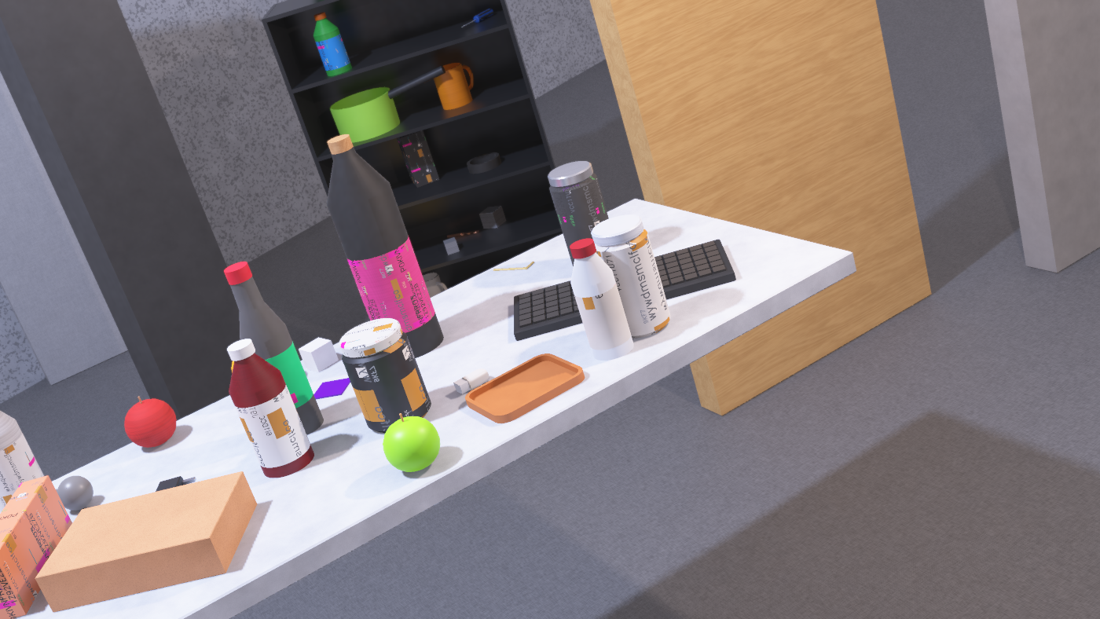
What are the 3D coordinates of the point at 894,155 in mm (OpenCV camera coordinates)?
(761, -341, 2904)

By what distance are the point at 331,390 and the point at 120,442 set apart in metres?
2.09

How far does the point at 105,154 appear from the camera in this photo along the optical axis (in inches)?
117.44

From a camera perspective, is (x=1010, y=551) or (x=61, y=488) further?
(x=1010, y=551)

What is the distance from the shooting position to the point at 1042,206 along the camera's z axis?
2918 mm

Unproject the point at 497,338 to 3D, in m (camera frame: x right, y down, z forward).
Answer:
(-0.071, 0.040, 1.774)

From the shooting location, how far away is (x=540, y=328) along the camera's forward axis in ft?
5.71

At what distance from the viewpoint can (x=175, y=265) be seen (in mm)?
3114

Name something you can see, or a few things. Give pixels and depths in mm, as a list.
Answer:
- bottle (267, 413): 1548 mm

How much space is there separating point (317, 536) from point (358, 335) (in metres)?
0.27

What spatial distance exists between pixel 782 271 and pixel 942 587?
0.72 meters

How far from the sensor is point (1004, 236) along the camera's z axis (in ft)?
10.58

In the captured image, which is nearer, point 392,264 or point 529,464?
point 392,264

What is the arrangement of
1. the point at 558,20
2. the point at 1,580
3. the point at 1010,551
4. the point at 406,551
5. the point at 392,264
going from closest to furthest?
the point at 1,580 < the point at 392,264 < the point at 1010,551 < the point at 406,551 < the point at 558,20

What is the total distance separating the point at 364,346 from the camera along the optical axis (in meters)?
1.56

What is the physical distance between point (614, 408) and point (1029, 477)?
977 millimetres

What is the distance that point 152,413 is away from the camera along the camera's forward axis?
1743 millimetres

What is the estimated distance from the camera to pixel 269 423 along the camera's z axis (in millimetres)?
1553
